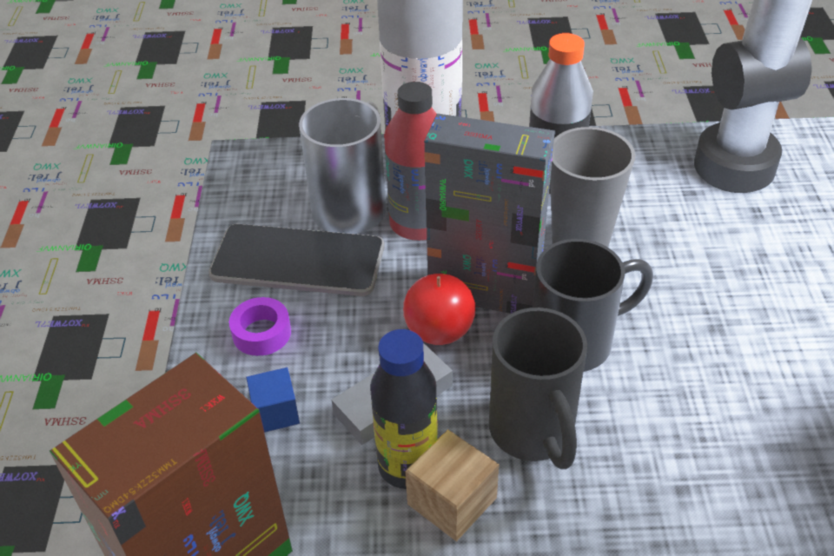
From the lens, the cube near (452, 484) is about 0.662 metres away.
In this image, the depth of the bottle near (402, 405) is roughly 0.644 metres.
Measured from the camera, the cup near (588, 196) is 0.801 metres away.
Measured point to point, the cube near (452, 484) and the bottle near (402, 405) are 0.069 metres apart.
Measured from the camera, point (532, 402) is 0.677 metres away.
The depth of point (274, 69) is 2.773 metres.
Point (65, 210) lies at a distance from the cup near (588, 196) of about 1.860 metres.
